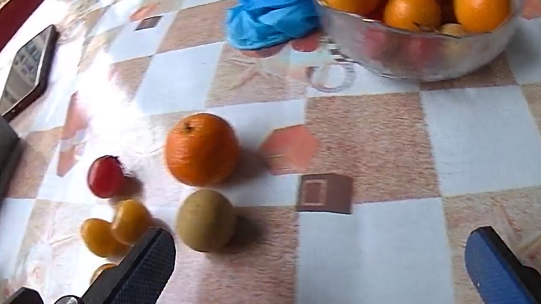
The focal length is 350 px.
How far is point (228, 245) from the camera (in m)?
0.146
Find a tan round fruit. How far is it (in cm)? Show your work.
Pixel: (207, 219)
Edges: (180, 205), (232, 237)
Span in pixels = sqrt((232 - 180)**2 + (237 - 205)**2) = 61 px
Actual span ~ 2.5 cm
Distance from the camera = focal length * actual span / span in pixels = 350 * 2.5 / 61 = 14.3 cm
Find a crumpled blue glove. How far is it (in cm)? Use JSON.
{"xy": [277, 7], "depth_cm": 22.0}
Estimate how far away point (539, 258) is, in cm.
11.8
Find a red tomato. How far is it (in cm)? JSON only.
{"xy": [108, 177], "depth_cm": 16.2}
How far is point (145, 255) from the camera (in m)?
0.090
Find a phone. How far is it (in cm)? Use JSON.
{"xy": [30, 72], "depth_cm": 27.8}
